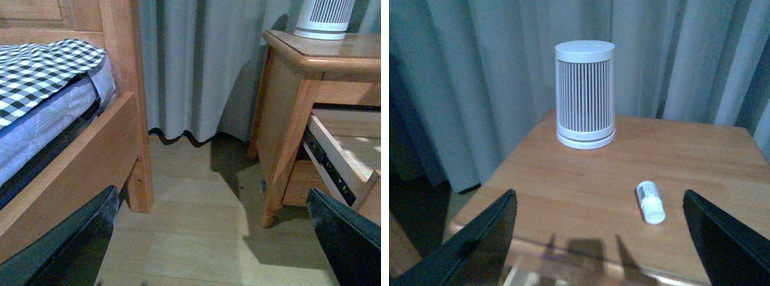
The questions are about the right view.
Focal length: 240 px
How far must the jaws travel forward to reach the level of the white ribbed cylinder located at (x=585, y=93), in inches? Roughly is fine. approximately 13 in
